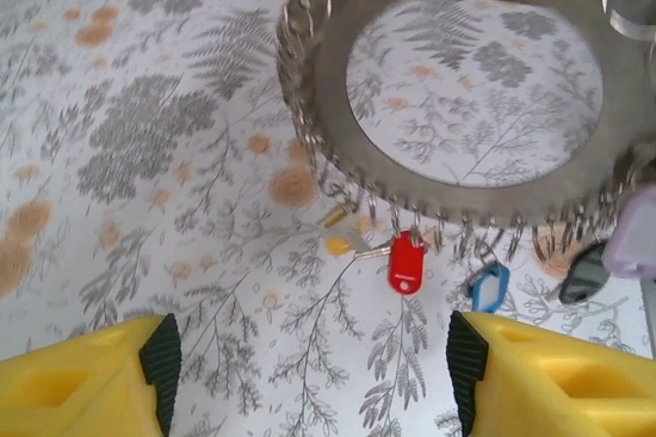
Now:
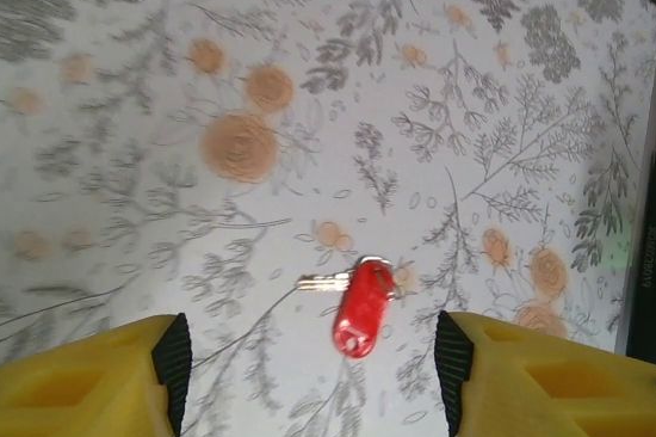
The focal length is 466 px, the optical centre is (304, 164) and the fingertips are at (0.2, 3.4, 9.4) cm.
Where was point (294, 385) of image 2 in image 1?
[369, 319]
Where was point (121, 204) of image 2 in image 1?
[228, 236]
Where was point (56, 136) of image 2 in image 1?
[182, 209]
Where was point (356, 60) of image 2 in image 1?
[357, 118]
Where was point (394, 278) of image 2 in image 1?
[424, 239]
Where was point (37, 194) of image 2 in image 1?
[179, 241]
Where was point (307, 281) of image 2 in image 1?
[360, 253]
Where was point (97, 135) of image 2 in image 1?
[205, 203]
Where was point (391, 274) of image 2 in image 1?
[421, 237]
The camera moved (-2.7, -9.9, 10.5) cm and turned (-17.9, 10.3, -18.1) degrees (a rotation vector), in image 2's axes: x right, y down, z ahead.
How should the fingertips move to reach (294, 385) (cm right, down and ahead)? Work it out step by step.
In image 1: (369, 319)
Lens distortion: small
With the camera's turn undone = (369, 319) rotated by (17.9, -10.3, 18.1) degrees = (258, 169)
Shift in y = 169 - 385 = -216 px
Pixels from centre = 169 - 164 = 5 px
Depth = (focal length * move down - pixels from centre * move ahead) / shift = (466 * (-9.9) - 5 * 10.5) / (-216) = (-4613.4 - 52.5) / (-216) = -4665.9 / (-216) = 21.6 cm
Right of the camera = (x - centre x) * depth / focal length = (294 - 304) * 21.6 / 466 = -0.5 cm
Down from the camera = (y - centre y) * depth / focal length = (385 - 164) * 21.6 / 466 = 10.2 cm
From the fingertips = (right, down, depth) - fingertips = (-0.5, 10.2, 21.6) - (0.2, 3.4, 9.4) = (-0.7, 6.8, 12.2) cm
Would the fingertips close on that exact spot? no
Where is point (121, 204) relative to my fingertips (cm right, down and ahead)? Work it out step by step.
In image 1: (228, 236)
Lens distortion: small
With the camera's turn undone = (228, 236) rotated by (17.9, -10.3, 18.1) degrees = (142, 48)
Shift in y = 48 - 204 = -156 px
Pixels from centre = 48 - 164 = -116 px
Depth = (focal length * move down - pixels from centre * move ahead) / shift = (466 * (-9.9) - (-116) * 10.5) / (-156) = (-4613.4 - (-1218)) / (-156) = -3395.4 / (-156) = 21.8 cm
Right of the camera = (x - centre x) * depth / focal length = (121 - 304) * 21.8 / 466 = -8.6 cm
Down from the camera = (y - centre y) * depth / focal length = (204 - 164) * 21.8 / 466 = 1.9 cm
From the fingertips = (right, down, depth) - fingertips = (-8.6, 1.9, 21.8) - (0.2, 3.4, 9.4) = (-8.8, -1.5, 12.4) cm
Would the fingertips close on that exact spot? no
